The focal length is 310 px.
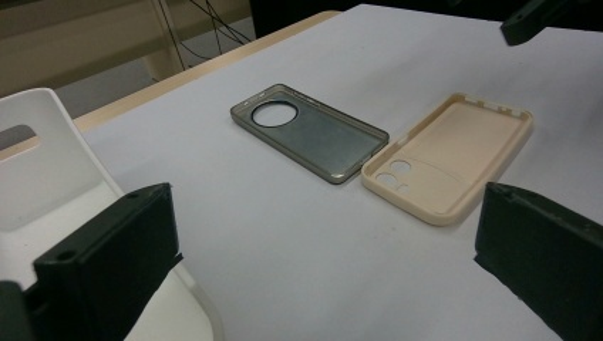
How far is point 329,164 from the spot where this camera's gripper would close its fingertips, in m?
0.170

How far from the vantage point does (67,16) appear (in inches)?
50.07

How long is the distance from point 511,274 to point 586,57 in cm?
44.7

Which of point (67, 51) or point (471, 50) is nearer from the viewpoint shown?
point (471, 50)

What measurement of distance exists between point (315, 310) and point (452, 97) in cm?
26.6

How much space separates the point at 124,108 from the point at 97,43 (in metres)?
1.243

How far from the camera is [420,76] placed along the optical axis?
391 mm

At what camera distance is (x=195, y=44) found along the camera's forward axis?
2.106 metres

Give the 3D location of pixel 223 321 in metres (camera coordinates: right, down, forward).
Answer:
(-0.047, 0.091, 0.185)

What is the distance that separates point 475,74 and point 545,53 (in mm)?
105

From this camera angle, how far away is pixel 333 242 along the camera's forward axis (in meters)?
0.221

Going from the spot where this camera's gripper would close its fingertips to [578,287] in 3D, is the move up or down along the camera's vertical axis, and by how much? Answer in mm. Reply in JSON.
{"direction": "down", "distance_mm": 17}

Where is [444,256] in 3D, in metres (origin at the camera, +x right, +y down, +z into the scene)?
(0.095, 0.057, 0.204)

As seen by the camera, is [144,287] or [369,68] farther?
[369,68]

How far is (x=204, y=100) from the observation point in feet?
1.314

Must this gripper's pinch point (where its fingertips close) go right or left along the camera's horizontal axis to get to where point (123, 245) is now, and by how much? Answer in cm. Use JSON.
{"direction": "left", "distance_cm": 4.7}

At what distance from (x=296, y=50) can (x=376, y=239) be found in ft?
1.215

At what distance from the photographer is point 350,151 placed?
0.294 meters

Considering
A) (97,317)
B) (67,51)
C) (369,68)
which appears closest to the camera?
(97,317)

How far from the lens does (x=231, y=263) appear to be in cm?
21.5

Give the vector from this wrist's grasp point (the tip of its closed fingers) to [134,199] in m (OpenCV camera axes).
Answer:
(-0.051, 0.000, -0.037)

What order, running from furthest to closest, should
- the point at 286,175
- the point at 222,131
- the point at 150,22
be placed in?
the point at 150,22 → the point at 222,131 → the point at 286,175

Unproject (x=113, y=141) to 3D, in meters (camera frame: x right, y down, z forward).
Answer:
(-0.214, -0.034, 0.348)

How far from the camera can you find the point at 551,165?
25.7 centimetres

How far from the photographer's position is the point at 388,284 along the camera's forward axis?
0.194m

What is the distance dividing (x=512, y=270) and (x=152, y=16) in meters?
1.776
